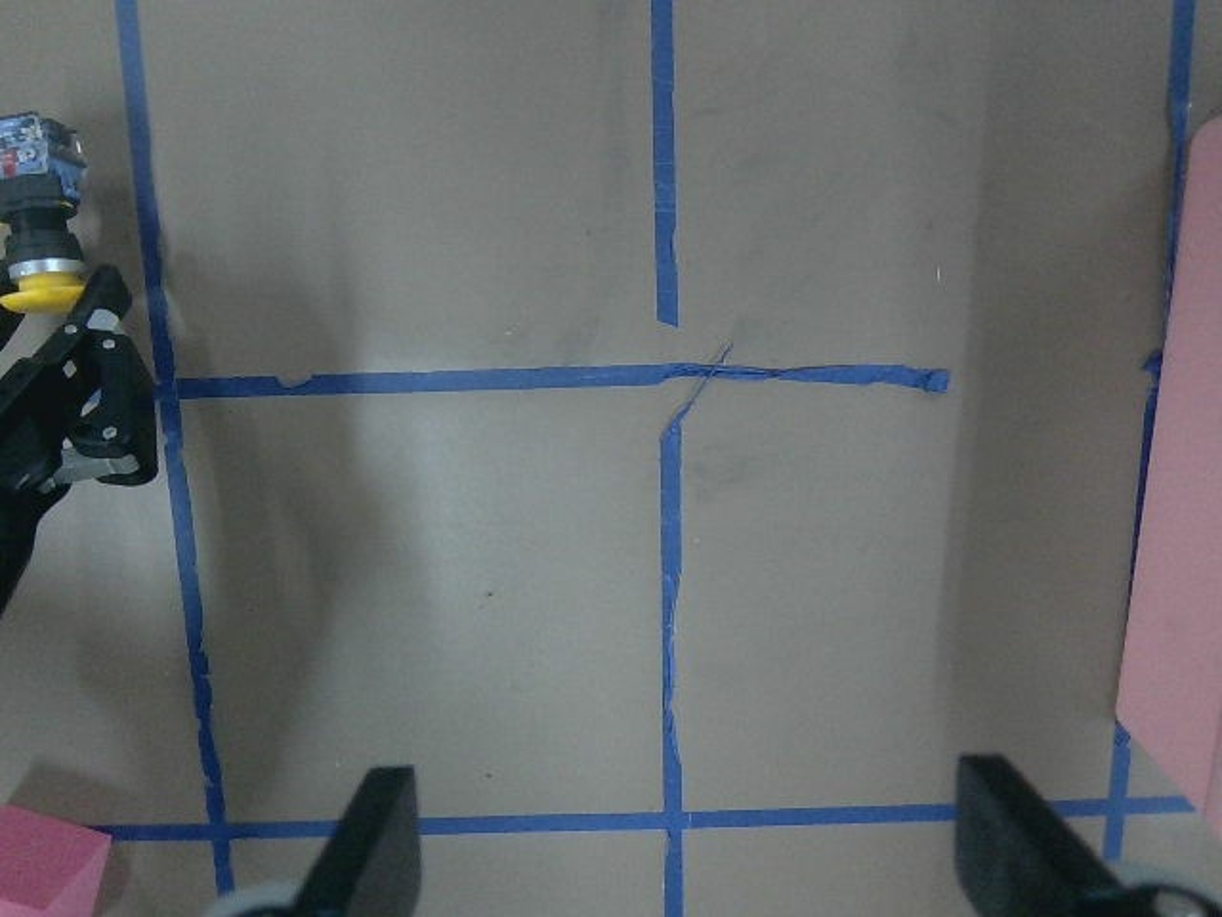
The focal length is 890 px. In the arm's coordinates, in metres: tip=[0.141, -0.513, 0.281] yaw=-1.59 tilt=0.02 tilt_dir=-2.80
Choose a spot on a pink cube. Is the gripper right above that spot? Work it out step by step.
Pink cube: at (52, 860)
Going straight down, the gripper lands at: (640, 509)
Gap right in the picture ~ -0.308 m
Gap up in the picture ~ -0.175 m
Picture right, in the arm's axes = (cos(yaw), sin(yaw)) = (cos(-1.59), sin(-1.59)) = (-0.019, -1.000)
Picture up, in the arm's axes = (-sin(yaw), cos(yaw)) = (1.000, -0.019)
Move = gap right * picture right + gap up * picture up = -0.308 * (-0.019, -1.000) + (-0.175) * (1.000, -0.019) = (-0.169, 0.311) m
New position = tip + move = (0.141, -0.513) + (-0.169, 0.311) = (-0.028, -0.202) m
Distance to move = sqrt((-0.169)**2 + 0.311**2) = 0.354 m
Lined up (within 0.02 m)? 0.354 >= 0.02, so no
